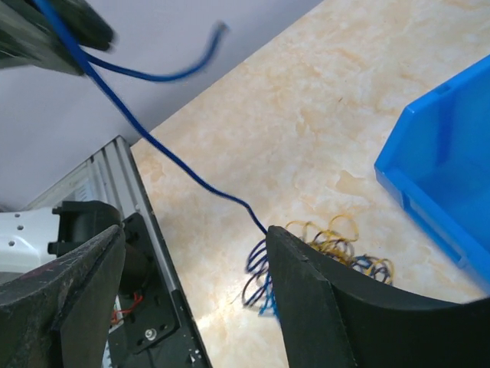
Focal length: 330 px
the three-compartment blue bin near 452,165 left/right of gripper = Right.
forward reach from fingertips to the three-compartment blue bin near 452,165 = 6.1 inches.
